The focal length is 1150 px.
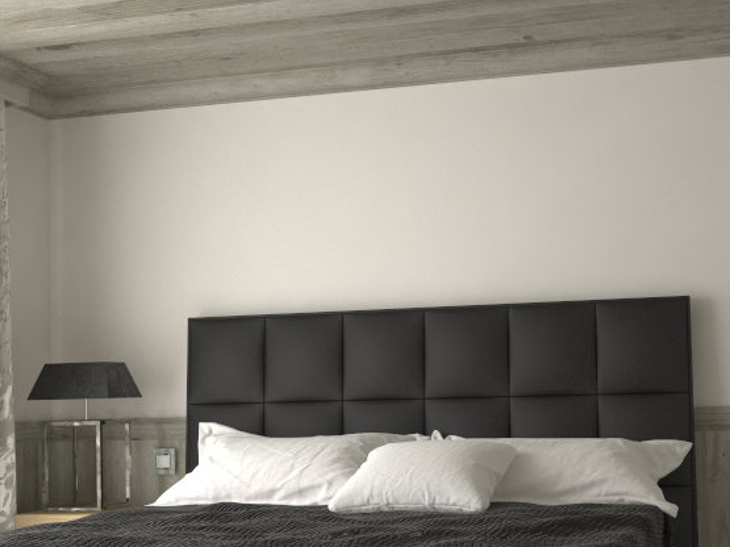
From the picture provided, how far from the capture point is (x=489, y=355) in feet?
16.9

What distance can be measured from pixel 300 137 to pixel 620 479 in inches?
93.6

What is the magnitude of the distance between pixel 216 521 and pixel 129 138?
98.8 inches

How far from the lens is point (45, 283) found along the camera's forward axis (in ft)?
19.9

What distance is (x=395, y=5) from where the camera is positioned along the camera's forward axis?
15.5ft

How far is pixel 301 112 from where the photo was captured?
18.7 ft

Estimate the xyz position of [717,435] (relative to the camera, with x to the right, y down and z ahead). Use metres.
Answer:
(1.54, 0.71, 4.89)

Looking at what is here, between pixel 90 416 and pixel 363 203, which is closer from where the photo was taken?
pixel 363 203

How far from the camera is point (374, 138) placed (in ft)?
18.3

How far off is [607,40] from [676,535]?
7.23 feet

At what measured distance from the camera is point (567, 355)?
5.01 metres

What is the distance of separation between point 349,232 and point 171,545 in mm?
2378

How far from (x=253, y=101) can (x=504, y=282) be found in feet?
5.13

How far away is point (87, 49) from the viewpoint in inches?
209

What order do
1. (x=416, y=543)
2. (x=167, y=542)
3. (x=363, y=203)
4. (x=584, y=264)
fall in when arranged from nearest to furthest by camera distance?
(x=416, y=543)
(x=167, y=542)
(x=584, y=264)
(x=363, y=203)

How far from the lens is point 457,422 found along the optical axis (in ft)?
16.8

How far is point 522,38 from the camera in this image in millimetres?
5125

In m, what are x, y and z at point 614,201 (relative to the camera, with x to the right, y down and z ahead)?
(1.13, -0.33, 5.15)

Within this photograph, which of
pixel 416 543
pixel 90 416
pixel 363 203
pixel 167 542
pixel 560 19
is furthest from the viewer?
pixel 90 416

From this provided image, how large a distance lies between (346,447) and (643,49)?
7.20ft

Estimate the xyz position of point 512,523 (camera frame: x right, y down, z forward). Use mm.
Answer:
(466, 796, 3586)

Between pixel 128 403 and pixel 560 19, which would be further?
pixel 128 403

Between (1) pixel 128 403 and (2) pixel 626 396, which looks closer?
(2) pixel 626 396
